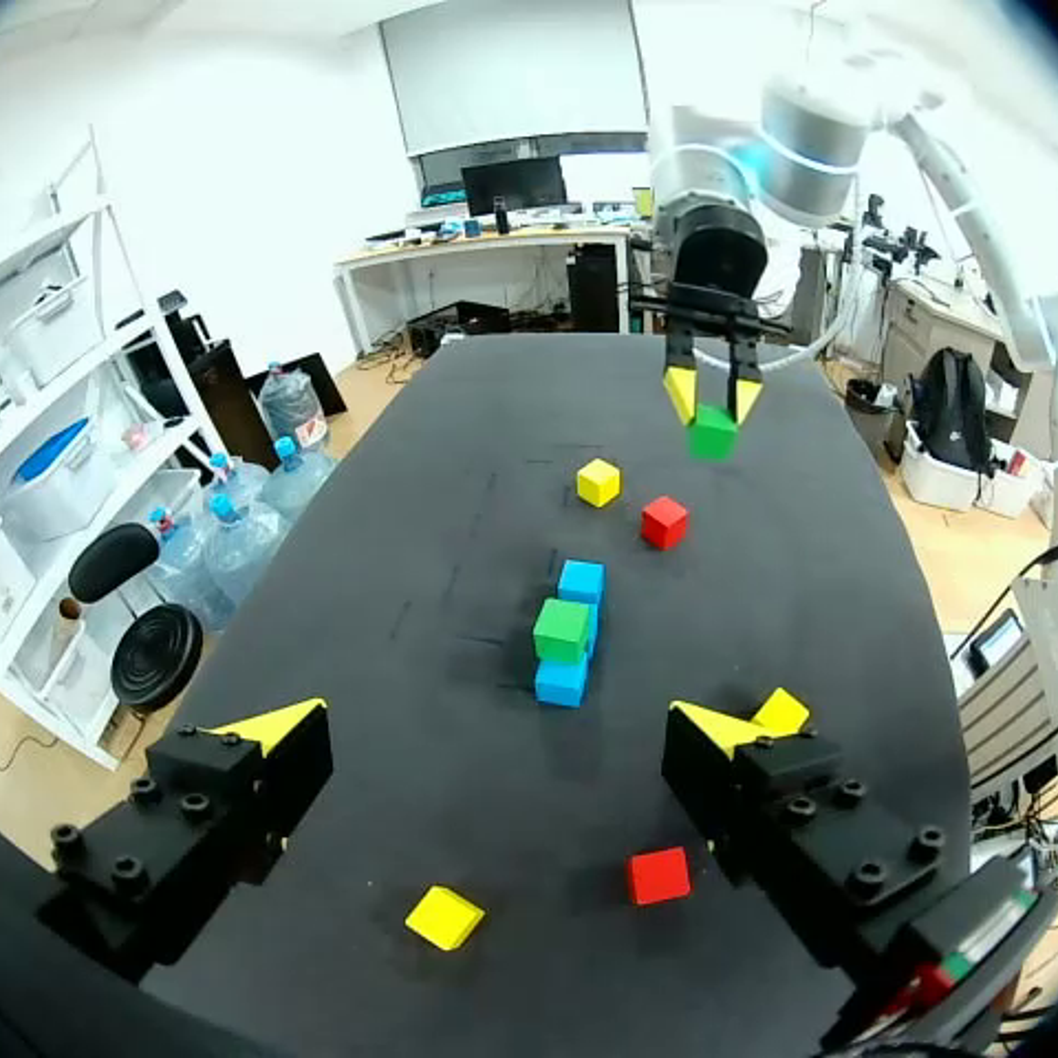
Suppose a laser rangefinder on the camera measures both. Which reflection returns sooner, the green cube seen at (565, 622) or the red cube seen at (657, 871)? The red cube
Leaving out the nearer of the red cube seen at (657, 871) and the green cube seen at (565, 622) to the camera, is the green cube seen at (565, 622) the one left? Yes
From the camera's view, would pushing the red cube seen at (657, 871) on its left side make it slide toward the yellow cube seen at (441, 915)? No
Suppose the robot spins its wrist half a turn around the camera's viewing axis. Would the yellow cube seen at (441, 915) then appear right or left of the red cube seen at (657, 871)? Right
